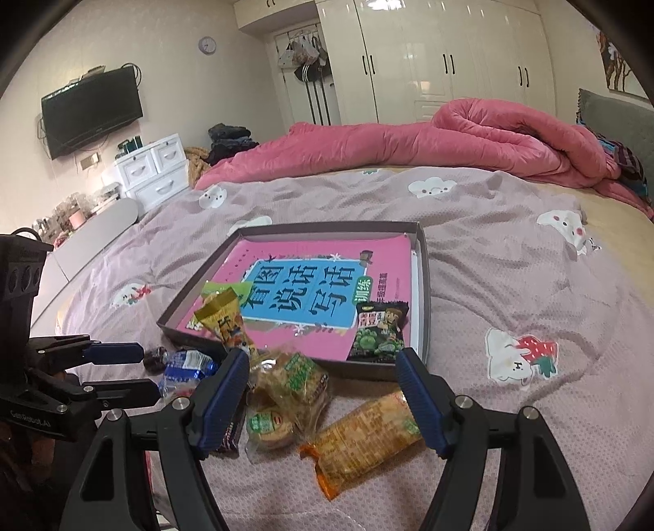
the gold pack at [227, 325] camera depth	184 mm
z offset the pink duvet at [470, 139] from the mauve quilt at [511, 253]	309 mm
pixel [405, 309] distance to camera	232 mm
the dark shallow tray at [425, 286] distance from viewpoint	245 mm
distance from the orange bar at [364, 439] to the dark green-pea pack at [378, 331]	95 mm
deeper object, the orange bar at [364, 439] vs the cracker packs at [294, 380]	the cracker packs
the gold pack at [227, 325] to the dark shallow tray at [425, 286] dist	193 mm
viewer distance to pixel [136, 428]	56 mm
